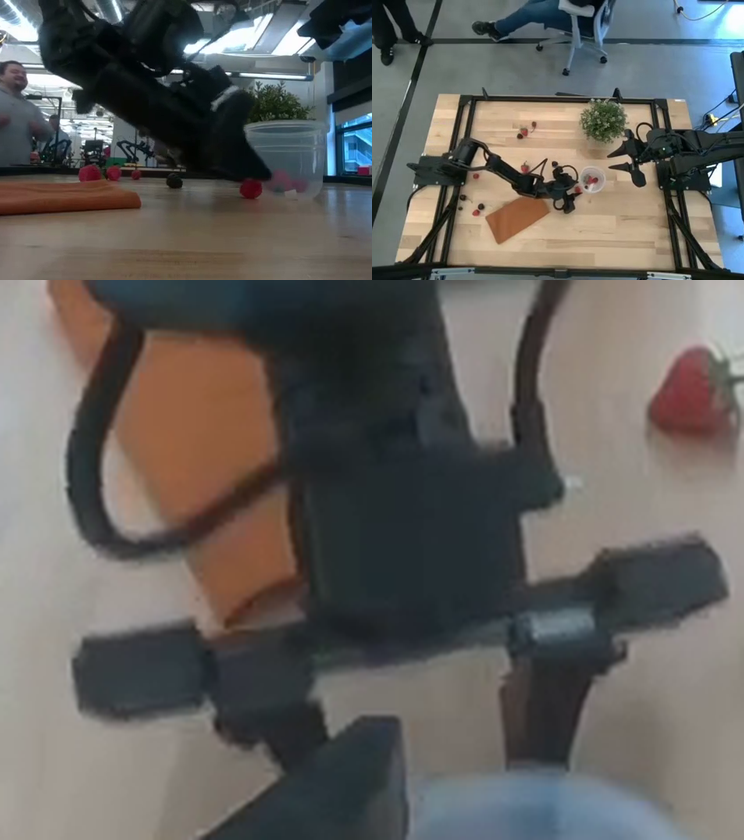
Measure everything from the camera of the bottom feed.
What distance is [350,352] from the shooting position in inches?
11.20

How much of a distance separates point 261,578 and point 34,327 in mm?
213

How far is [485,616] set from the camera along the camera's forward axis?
30.4cm

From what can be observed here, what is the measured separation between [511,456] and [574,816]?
3.50 inches

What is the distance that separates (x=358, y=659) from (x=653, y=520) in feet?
0.587

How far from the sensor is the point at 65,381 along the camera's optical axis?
54.0cm

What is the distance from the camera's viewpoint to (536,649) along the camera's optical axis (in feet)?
1.016

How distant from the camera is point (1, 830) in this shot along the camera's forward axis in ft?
1.272

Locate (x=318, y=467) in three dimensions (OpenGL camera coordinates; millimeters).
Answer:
(-12, 22, -288)

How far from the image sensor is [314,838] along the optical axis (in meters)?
0.080

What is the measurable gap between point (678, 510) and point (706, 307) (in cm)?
12.7

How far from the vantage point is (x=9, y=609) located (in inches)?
17.83

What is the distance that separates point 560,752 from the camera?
1.072ft

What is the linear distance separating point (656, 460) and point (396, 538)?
20.6cm

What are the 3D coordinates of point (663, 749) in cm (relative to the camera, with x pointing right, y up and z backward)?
(9.6, -6.2, -37.1)

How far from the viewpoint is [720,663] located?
15.33 inches

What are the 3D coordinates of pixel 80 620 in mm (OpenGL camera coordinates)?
(-107, -23, -444)
